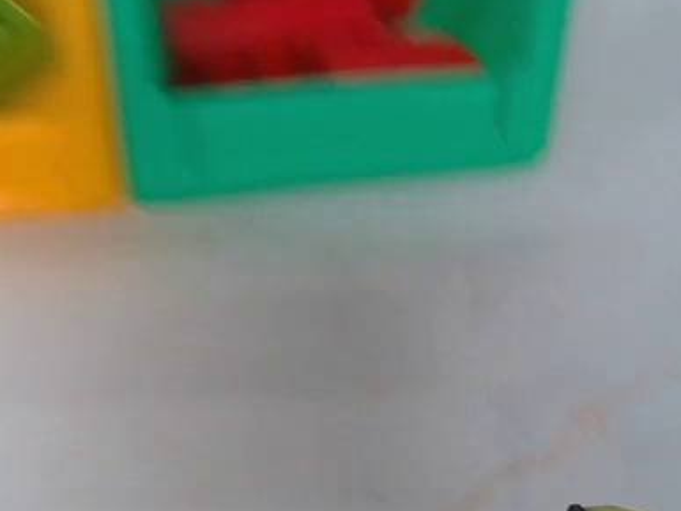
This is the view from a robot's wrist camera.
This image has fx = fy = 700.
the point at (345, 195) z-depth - 22.9 cm.
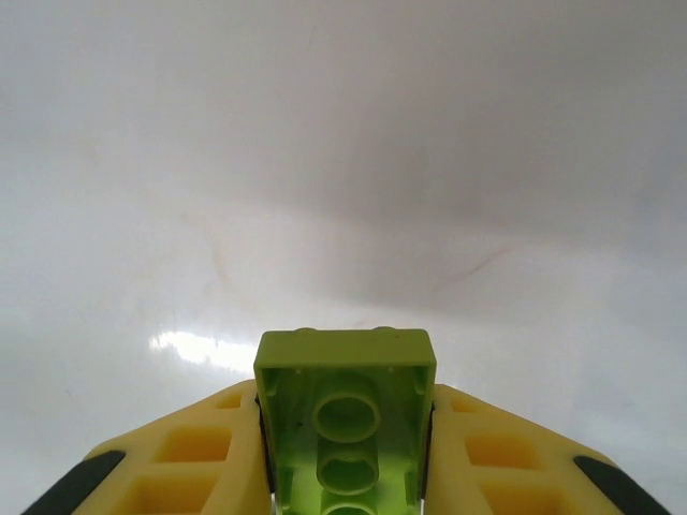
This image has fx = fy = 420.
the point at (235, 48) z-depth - 14.8 cm.
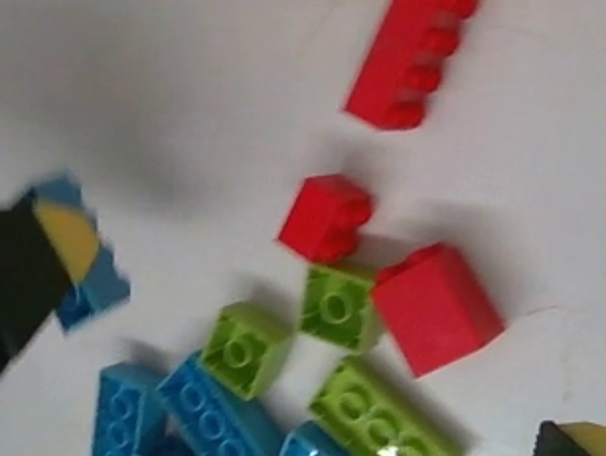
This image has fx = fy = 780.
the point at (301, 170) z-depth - 36.0 cm.
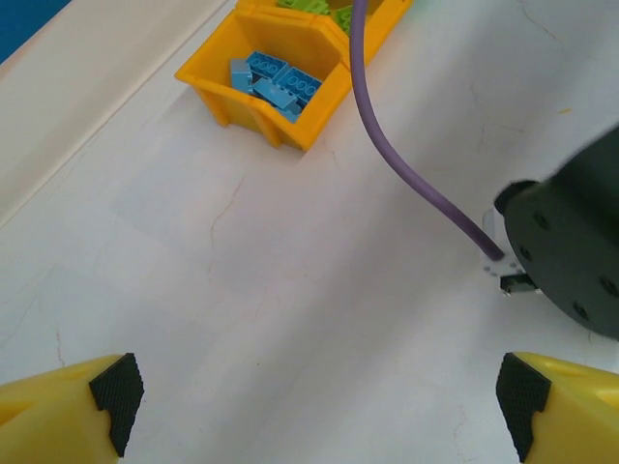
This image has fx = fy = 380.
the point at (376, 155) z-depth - 40.5 cm.
